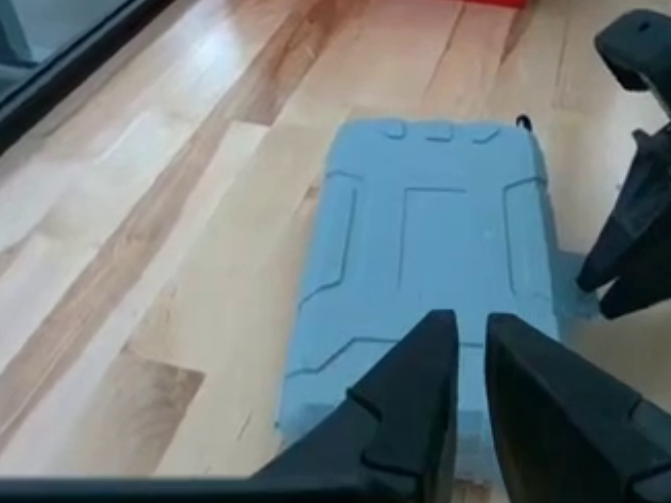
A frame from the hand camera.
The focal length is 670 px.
How much distance separates the camera from the spot at (316,172) in inches?
16.9

Which is the closer of the two, the spot at (201,54) or the spot at (44,25)?
spot at (201,54)

whats closer to the camera the spot at (230,44) or the spot at (581,271)
spot at (581,271)

Is the separation between the spot at (281,203) and the camera under 20 inches?
Yes.

Give the depth of the spot at (605,75) relative to the camera. I need it in inches.
19.6

what's the real distance the spot at (281,203) to the spot at (44,25)
I need it in inches.
85.0

If I drew a straight line from the spot at (605,75) to the spot at (316,172), how long would it be in inches?
9.8

